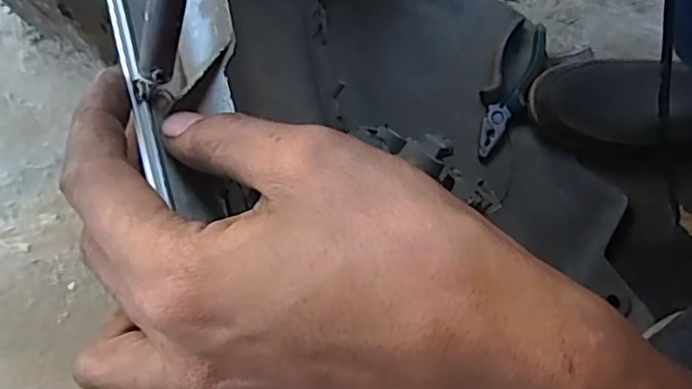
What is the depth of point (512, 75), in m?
0.627
